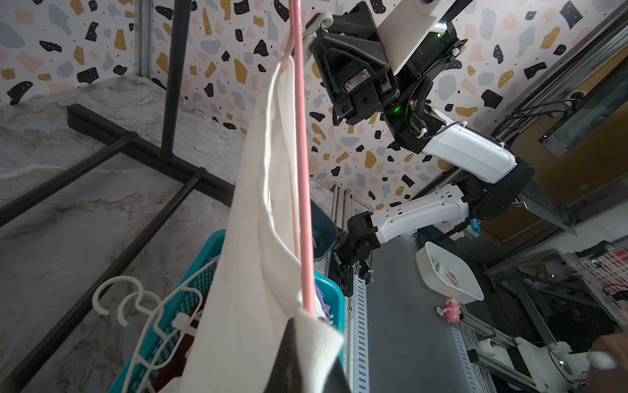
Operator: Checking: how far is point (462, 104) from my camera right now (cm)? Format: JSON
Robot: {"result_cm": 63.8}
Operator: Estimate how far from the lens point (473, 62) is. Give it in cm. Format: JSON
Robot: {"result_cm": 58.0}
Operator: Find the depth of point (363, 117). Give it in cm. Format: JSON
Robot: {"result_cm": 25.6}
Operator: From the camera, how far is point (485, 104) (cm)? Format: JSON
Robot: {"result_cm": 62.7}
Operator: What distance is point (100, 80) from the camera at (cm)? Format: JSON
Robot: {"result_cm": 58.3}
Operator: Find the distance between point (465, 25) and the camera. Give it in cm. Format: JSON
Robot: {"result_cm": 54.1}
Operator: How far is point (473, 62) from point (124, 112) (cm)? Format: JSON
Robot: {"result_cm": 91.0}
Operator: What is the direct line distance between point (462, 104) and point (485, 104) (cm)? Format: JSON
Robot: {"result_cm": 5.8}
